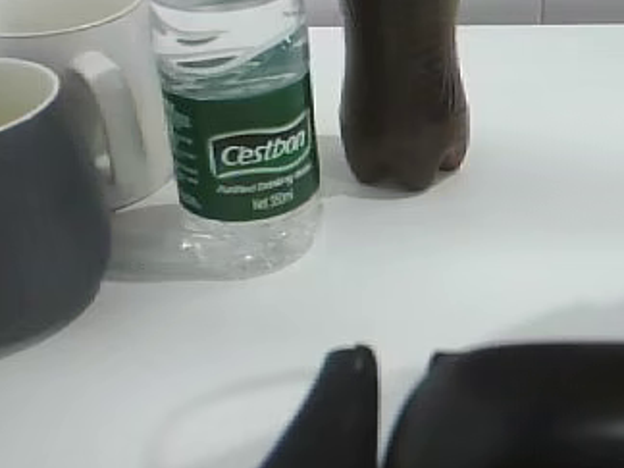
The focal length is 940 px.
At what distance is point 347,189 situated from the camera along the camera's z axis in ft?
1.427

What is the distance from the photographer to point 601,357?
3.21 inches

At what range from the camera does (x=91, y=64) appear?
15.39 inches

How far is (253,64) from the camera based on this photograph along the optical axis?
340mm

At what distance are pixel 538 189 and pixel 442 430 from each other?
13.84 inches

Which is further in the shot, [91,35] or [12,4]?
[12,4]

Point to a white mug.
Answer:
[72,72]

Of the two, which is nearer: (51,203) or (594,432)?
(594,432)

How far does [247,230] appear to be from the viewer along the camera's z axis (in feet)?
1.219

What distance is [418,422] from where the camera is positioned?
0.088 m

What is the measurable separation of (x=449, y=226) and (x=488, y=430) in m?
0.326

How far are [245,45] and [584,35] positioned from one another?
313 mm

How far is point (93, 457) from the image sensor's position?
0.308m

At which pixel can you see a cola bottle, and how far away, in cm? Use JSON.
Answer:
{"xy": [399, 24], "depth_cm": 38.8}

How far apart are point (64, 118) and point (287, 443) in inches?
10.82

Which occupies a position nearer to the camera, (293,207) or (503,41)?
(293,207)

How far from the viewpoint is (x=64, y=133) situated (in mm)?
346

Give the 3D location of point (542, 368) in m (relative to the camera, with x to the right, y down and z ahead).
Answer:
(0.020, 0.012, 0.082)

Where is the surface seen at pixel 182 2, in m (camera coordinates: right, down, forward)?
(-0.046, -0.081, 0.332)
